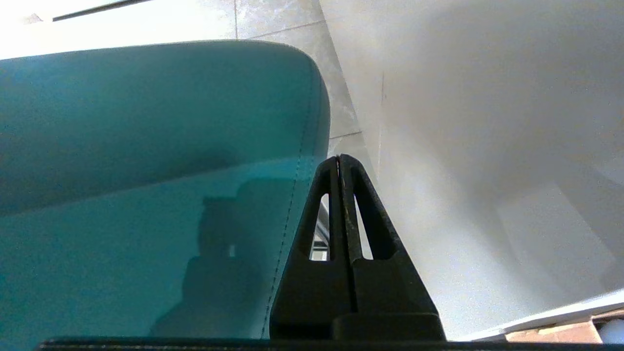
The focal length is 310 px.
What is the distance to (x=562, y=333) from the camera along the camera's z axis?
1.497 feet

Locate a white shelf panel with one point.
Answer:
[487,146]

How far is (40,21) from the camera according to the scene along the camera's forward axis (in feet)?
5.33
